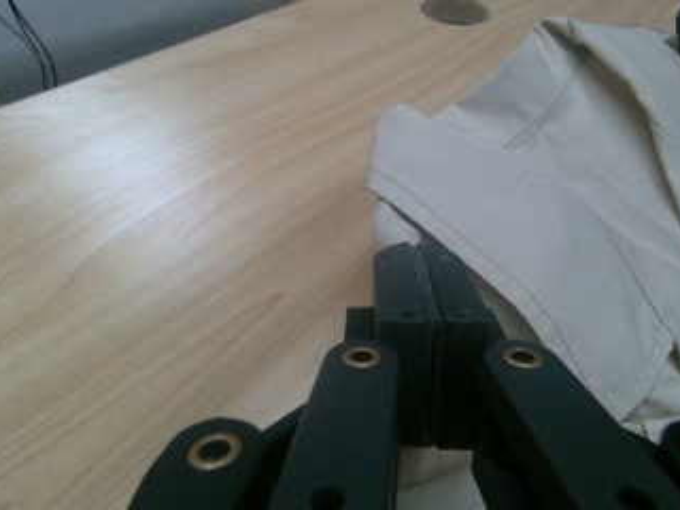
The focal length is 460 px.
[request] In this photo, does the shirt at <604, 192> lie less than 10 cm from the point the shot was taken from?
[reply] no
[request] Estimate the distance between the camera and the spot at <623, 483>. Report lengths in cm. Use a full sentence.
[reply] By my estimate, the spot at <623, 483> is 4.7 cm from the camera.
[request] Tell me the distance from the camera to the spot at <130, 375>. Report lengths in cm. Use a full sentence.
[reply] Along the camera's viewing axis, the spot at <130, 375> is 14.7 cm out.
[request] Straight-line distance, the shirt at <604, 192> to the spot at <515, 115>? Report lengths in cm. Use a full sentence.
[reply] A string stretched from the shirt at <604, 192> to the spot at <515, 115> would measure 4.7 cm.
